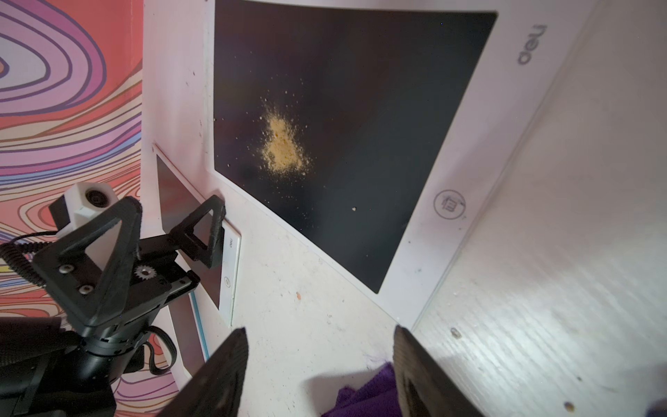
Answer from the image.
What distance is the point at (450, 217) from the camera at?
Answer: 121mm
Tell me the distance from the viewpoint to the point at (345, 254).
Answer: 170mm
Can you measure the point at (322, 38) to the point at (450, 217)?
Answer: 126mm
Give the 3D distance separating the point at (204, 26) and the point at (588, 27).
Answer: 282mm
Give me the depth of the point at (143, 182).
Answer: 494mm
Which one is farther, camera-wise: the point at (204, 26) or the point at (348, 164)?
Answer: the point at (204, 26)
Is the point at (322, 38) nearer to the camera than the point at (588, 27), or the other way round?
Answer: the point at (588, 27)
